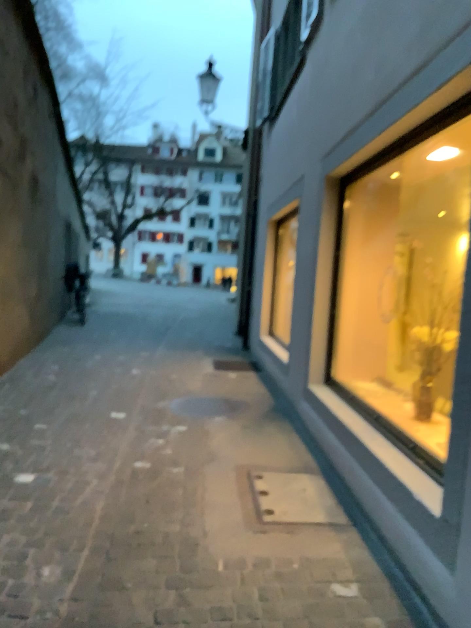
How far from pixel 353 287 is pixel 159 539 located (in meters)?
2.57

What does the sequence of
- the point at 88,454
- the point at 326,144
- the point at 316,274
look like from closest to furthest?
1. the point at 88,454
2. the point at 326,144
3. the point at 316,274

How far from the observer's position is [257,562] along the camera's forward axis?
228 centimetres

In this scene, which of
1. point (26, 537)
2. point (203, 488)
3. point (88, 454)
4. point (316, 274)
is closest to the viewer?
point (26, 537)

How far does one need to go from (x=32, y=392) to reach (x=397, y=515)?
3.17 m

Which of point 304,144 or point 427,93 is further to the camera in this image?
point 304,144

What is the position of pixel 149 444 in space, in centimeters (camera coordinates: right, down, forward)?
(-61, 98, 377)

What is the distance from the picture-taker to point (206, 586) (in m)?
2.15

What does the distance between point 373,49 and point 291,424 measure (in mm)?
2830

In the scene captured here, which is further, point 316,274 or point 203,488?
point 316,274

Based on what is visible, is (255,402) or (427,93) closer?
(427,93)

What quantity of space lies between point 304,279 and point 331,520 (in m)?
2.22

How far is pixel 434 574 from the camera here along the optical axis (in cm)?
190

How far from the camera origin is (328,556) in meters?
2.34

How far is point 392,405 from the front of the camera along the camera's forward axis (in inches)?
125

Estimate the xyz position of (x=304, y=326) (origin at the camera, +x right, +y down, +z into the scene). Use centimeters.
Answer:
(59, 16, 443)

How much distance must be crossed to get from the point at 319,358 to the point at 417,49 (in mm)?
2518

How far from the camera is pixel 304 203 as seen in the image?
462 cm

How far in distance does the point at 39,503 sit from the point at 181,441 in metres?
1.28

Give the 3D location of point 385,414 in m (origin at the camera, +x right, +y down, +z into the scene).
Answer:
(0.87, 0.62, 3.05)

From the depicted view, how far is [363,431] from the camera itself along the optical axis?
3027 millimetres

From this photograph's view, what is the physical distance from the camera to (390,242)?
13.7 feet

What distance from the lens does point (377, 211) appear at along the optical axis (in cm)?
418
